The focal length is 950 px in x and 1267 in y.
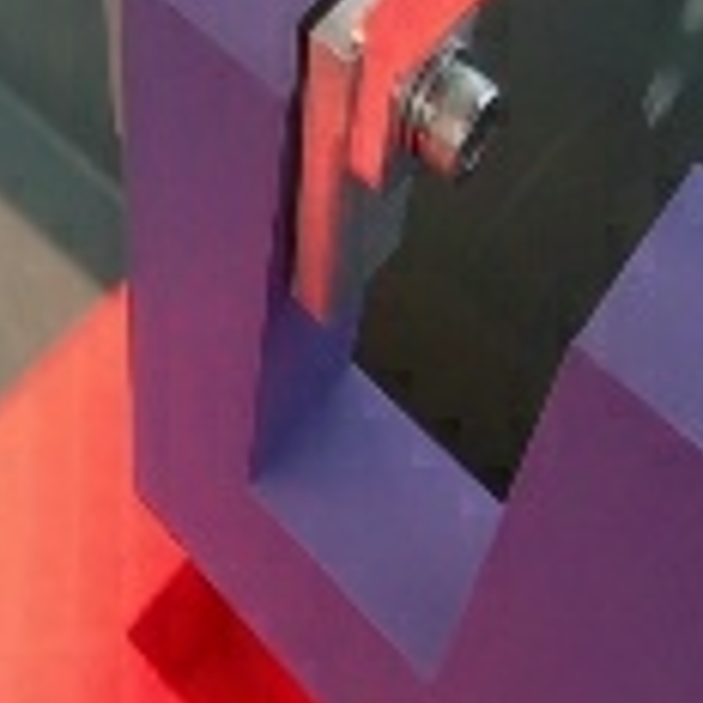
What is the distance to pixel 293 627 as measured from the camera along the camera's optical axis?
181 millimetres

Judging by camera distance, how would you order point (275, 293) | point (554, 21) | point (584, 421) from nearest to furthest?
point (584, 421) → point (275, 293) → point (554, 21)

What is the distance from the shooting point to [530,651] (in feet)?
0.445

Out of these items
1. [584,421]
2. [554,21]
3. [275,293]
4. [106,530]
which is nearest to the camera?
[584,421]

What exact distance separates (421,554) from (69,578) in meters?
0.102

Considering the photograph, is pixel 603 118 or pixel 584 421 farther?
pixel 603 118

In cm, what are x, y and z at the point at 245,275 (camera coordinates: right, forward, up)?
(-1.6, 14.2, 0.9)

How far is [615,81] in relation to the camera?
26.6 centimetres

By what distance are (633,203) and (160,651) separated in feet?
0.514

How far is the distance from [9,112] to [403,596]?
0.969ft

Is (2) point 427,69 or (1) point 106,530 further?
(1) point 106,530

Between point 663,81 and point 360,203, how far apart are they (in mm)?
152

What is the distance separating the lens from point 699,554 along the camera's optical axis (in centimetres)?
10.8

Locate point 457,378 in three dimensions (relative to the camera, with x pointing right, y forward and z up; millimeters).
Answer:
(33, 314, -7)

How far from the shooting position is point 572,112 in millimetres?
275

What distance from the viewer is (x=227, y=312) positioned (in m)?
0.149

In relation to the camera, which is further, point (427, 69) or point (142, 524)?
point (142, 524)

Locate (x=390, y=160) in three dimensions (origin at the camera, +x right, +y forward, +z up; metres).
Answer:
(0.005, 0.121, 0.018)

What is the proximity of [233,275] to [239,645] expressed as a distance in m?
0.142

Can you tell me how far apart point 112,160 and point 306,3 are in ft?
0.865

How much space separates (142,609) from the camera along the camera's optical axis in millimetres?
227

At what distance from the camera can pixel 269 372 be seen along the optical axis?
156 millimetres

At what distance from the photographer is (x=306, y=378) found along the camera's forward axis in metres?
0.170
